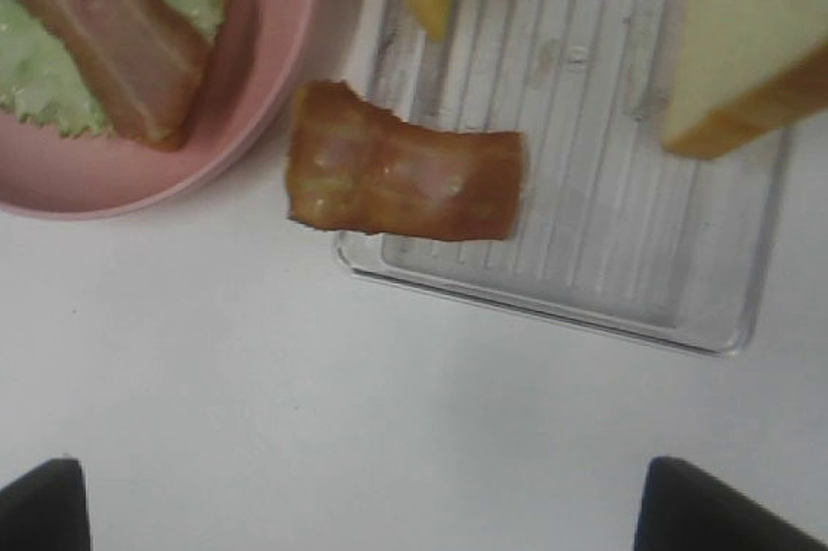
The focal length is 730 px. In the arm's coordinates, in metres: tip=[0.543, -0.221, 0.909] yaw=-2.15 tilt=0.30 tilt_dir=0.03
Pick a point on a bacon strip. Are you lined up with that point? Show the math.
Bacon strip: pixel (367, 170)
Going straight down, the gripper lands at: (427, 351)
Gap right in the image ≈ -0.019 m
Gap up in the image ≈ 0.066 m
Image right, in the arm's axes = (cos(yaw), sin(yaw)) = (cos(-2.15), sin(-2.15)) = (-0.547, -0.837)
Image up, in the arm's axes = (-sin(yaw), cos(yaw)) = (0.837, -0.547)
Move = gap right · image right + gap up · image up = -0.019 · (-0.547, -0.837) + 0.066 · (0.837, -0.547) = (0.066, -0.020) m
Goal = tip + move = (0.543, -0.221) + (0.066, -0.020) = (0.609, -0.241) m
Distance to move = √(0.066² + (-0.020)²) = 0.069 m
Lined up (within 0.02 m)? 0.069 ≥ 0.02, so no
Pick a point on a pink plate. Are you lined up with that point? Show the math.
Pink plate: pixel (15, 166)
Going straight down, the gripper lands at: (427, 351)
Gap right in the image ≈ -0.175 m
Gap up in the image ≈ 0.073 m
Image right, in the arm's axes = (cos(yaw), sin(yaw)) = (cos(-2.15), sin(-2.15)) = (-0.547, -0.837)
Image up, in the arm's axes = (-sin(yaw), cos(yaw)) = (0.837, -0.547)
Move = gap right · image right + gap up · image up = -0.175 · (-0.547, -0.837) + 0.073 · (0.837, -0.547) = (0.157, 0.107) m
Goal = tip + move = (0.543, -0.221) + (0.157, 0.107) = (0.700, -0.114) m
Distance to move = √(0.157² + 0.107²) = 0.190 m
Lined up (within 0.02 m)? 0.190 ≥ 0.02, so no
